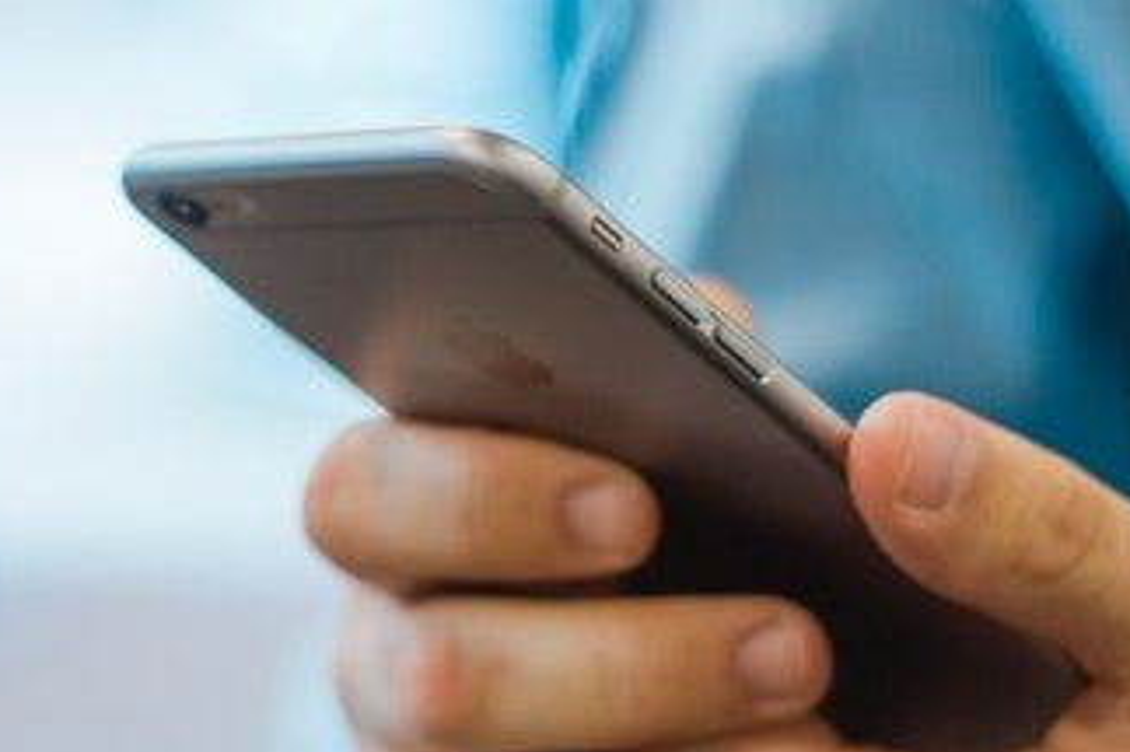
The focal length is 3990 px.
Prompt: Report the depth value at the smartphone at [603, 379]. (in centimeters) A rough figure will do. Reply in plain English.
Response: The smartphone at [603, 379] has a depth from the camera of 46cm.

